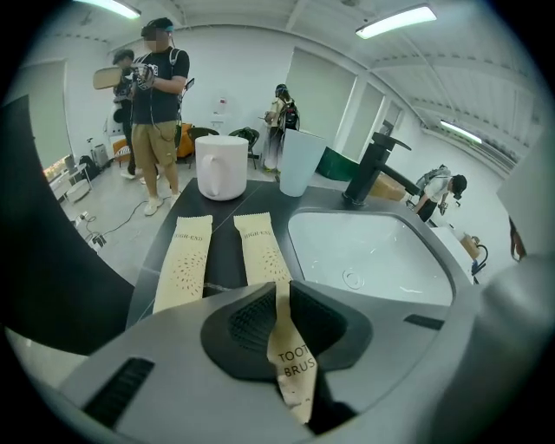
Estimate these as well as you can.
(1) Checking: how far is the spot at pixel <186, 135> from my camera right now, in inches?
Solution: 67.5 inches
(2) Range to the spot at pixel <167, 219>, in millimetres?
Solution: 157 millimetres
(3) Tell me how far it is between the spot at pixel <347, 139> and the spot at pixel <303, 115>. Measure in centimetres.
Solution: 131.5 centimetres
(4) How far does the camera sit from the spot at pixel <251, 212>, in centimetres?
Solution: 21.3 centimetres
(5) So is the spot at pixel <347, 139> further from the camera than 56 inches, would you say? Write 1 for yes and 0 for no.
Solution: 1
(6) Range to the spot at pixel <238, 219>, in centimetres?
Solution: 17.7 centimetres
